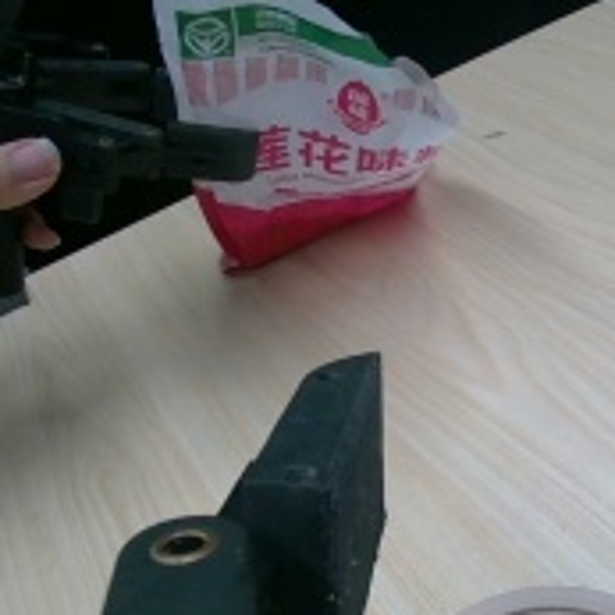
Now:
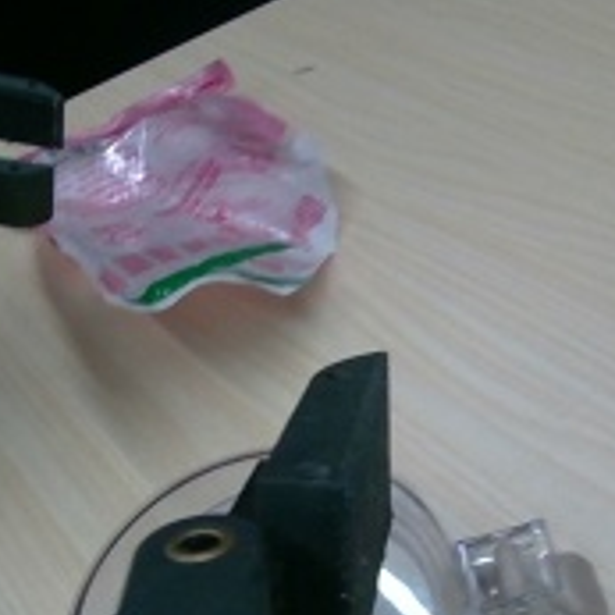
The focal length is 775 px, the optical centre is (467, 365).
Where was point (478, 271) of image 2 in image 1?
out of view
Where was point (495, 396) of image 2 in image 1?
out of view
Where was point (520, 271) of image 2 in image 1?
out of view
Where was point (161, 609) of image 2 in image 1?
on the gripper
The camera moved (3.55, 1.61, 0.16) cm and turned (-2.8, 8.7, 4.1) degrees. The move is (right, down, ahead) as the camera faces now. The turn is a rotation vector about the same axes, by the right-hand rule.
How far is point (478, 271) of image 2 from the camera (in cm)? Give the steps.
Same point in image 1: out of view, so can't triangulate
Estimated depth: about 35.8 cm
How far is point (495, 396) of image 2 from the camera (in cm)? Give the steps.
Same point in image 1: out of view, so can't triangulate
Estimated depth: about 30.8 cm
